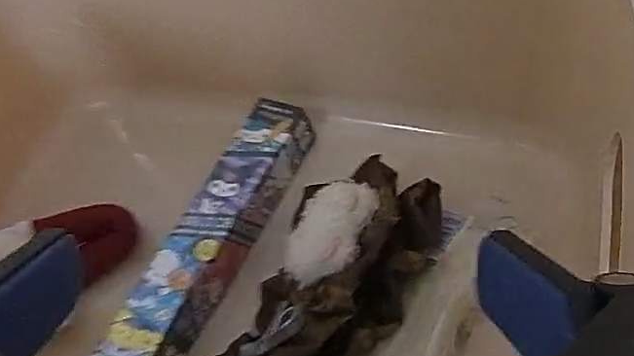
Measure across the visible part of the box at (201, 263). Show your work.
Actual size ≈ 3.3 cm
Endpoints: (164, 240), (232, 282)
Size in the image = √((232 - 164)² + (282 - 240)²) = 80 px
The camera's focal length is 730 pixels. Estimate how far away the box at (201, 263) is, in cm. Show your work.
Distance from the camera = focal length · actual size / size in the image = 730 · 3.3 / 80 = 30.1 cm
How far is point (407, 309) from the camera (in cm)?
25.7
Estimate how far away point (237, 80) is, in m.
0.344
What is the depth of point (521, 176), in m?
0.295
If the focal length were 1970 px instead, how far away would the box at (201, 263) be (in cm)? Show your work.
Distance from the camera = focal length · actual size / size in the image = 1970 · 3.3 / 80 = 81.3 cm
